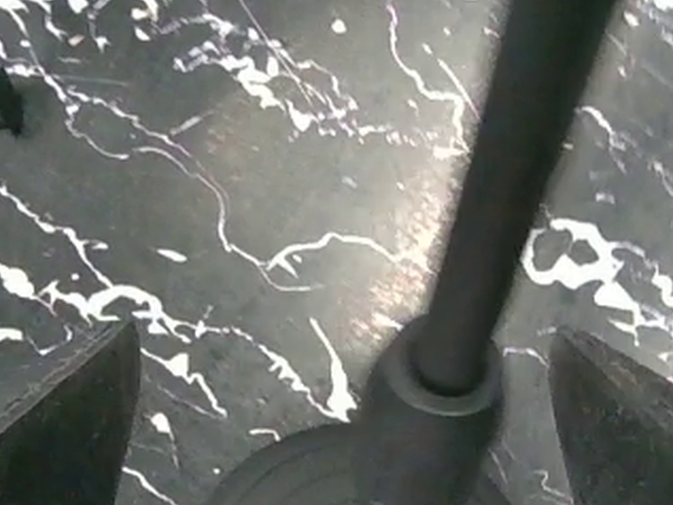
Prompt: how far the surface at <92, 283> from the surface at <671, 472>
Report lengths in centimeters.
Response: 24.9

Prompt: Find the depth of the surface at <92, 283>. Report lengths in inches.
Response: 12.1

